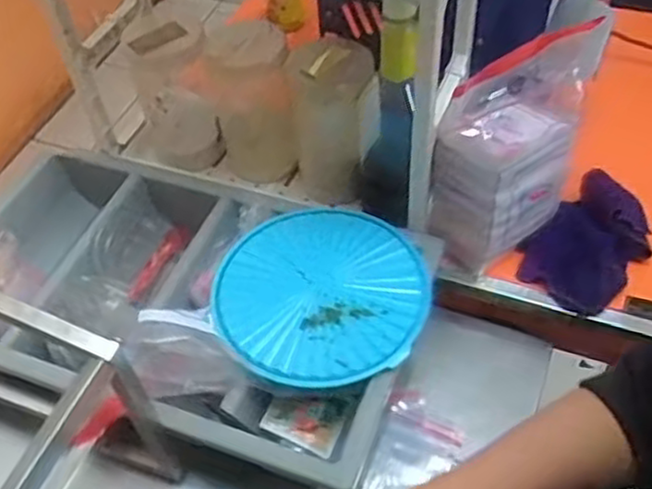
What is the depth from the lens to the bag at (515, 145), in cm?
72.3
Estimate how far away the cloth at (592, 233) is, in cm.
77.7
